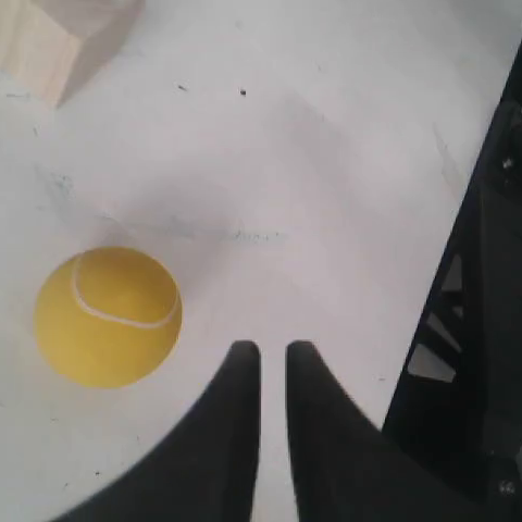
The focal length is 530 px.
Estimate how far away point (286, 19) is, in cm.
38.1
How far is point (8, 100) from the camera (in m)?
0.262
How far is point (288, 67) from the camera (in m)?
0.366
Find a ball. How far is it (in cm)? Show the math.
Location: (109, 310)
Endpoints: (34, 318), (181, 318)
Apparent span = 181 - 34 = 147 px
Physical span ~ 5.5 cm
Distance from the camera = focal length * physical span / apparent span = 530 * 5.5 / 147 = 19.8 cm
